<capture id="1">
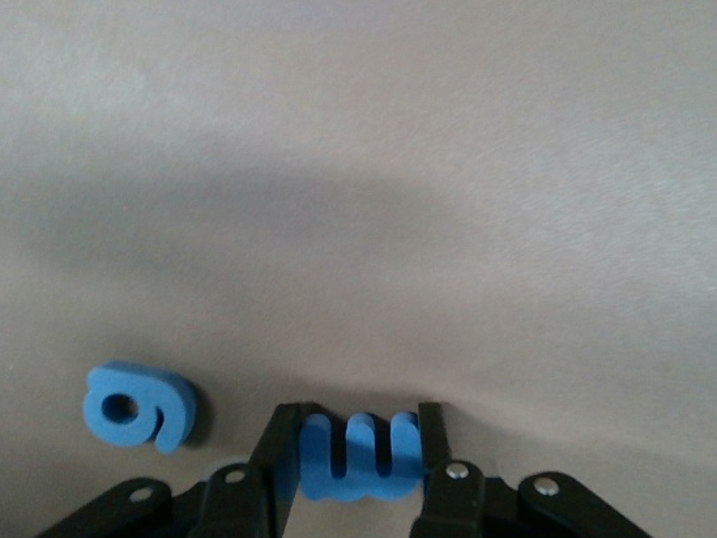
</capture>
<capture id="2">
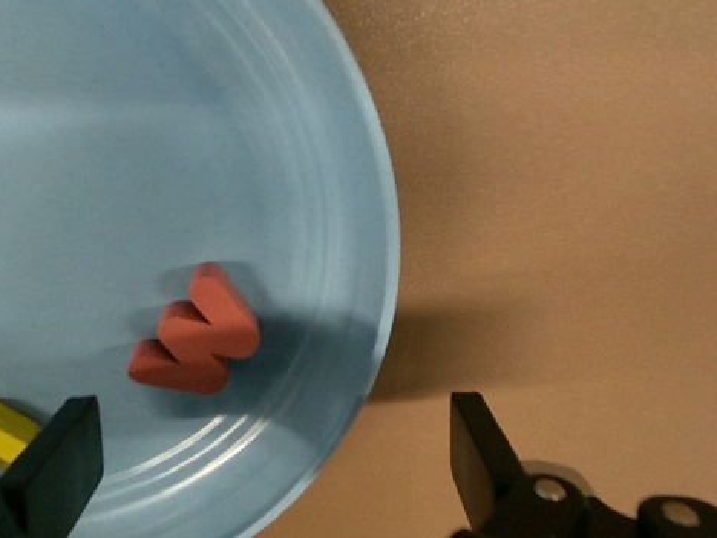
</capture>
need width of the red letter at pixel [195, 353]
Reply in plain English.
The red letter at pixel [195, 353] has a width of 2.3cm.
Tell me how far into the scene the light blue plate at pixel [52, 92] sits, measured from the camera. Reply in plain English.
The camera depth at the light blue plate at pixel [52, 92] is 13.5cm.
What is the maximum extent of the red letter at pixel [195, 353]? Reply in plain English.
Taking its longest dimension, the red letter at pixel [195, 353] measures about 3.3cm.
